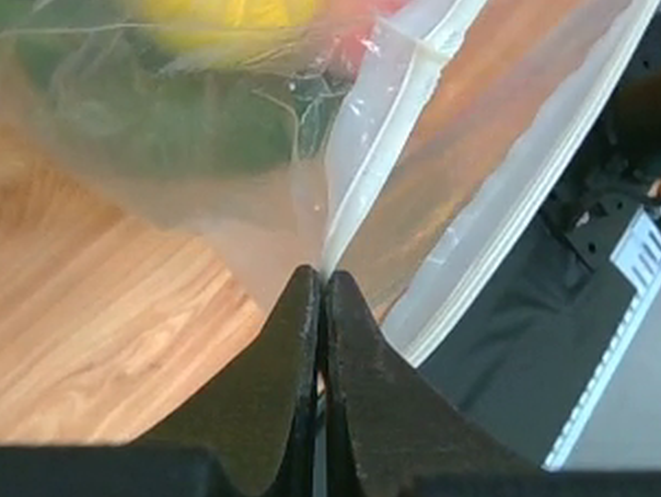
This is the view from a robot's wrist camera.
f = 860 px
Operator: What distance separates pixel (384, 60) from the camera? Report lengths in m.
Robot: Looks like 0.146 metres.
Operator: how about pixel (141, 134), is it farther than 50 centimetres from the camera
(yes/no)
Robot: no
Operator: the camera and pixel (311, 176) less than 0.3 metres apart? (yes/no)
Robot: yes
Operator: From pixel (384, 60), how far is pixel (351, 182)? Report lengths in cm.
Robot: Straight line: 2.3 centimetres.
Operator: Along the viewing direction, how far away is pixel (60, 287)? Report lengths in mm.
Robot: Approximately 352 millimetres.
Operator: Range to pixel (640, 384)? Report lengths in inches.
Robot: Estimated at 20.6 inches.
